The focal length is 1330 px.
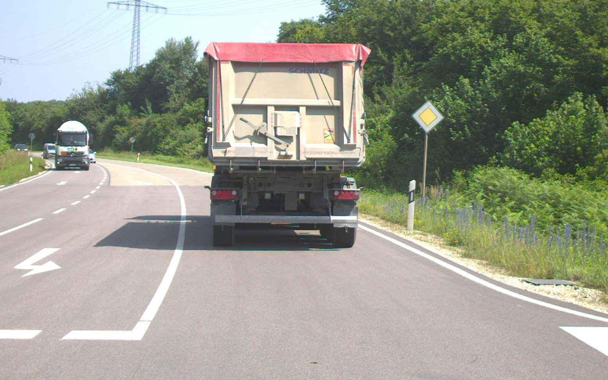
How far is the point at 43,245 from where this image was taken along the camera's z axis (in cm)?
2283

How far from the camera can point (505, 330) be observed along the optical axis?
12.4 metres

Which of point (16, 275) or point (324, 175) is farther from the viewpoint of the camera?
point (324, 175)

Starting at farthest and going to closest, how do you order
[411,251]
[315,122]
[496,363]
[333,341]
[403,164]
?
1. [403,164]
2. [411,251]
3. [315,122]
4. [333,341]
5. [496,363]

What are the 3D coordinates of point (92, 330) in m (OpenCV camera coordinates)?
(-1.89, 1.25, 11.89)

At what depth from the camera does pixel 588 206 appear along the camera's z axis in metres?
26.5

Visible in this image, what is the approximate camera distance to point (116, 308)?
44.8 ft

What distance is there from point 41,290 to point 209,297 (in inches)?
82.7

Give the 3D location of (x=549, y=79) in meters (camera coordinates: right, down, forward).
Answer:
(9.05, -4.05, 48.87)

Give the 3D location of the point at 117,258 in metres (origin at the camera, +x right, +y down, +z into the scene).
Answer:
(-2.82, 1.02, 20.08)

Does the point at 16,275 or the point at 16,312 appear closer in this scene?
the point at 16,312

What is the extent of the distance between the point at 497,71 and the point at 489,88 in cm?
72

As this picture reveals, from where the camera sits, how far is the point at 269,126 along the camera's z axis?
68.5 feet

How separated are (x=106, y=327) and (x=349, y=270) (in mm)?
6896

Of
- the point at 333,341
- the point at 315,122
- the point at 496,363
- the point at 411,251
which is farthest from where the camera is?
the point at 411,251

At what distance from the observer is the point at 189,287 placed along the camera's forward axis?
15771 mm

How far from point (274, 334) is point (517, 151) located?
99.0ft

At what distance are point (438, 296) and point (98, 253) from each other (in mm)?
7351

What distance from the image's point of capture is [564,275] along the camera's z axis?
59.0 ft

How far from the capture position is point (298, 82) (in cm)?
2116

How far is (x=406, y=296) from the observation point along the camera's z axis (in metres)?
15.2

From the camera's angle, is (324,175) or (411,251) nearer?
(324,175)

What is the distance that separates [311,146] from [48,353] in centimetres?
1062
